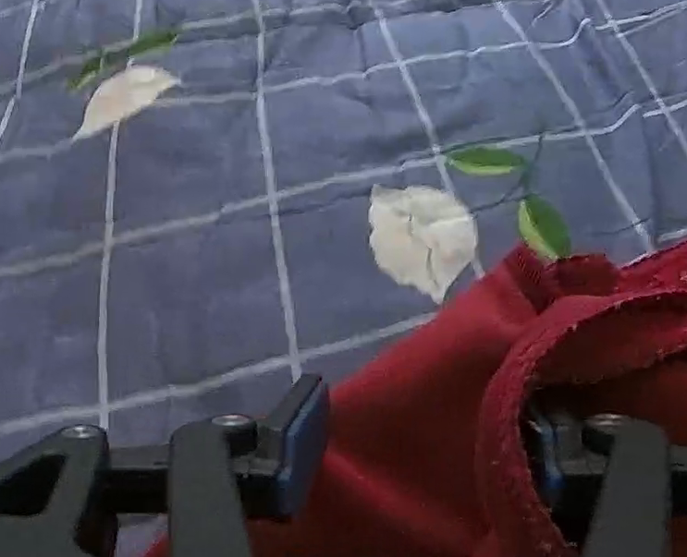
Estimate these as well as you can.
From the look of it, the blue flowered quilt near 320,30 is 33.4 centimeters from the camera.
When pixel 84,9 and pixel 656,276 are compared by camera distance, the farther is pixel 84,9.
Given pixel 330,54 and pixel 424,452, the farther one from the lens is pixel 330,54.
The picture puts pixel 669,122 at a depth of 28.8 centimeters.
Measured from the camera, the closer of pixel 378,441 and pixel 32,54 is pixel 378,441.
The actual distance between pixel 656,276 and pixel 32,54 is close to 32.6 centimeters.
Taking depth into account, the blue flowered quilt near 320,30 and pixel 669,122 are 18.0 centimeters apart.
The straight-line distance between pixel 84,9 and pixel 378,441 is 31.4 centimeters.
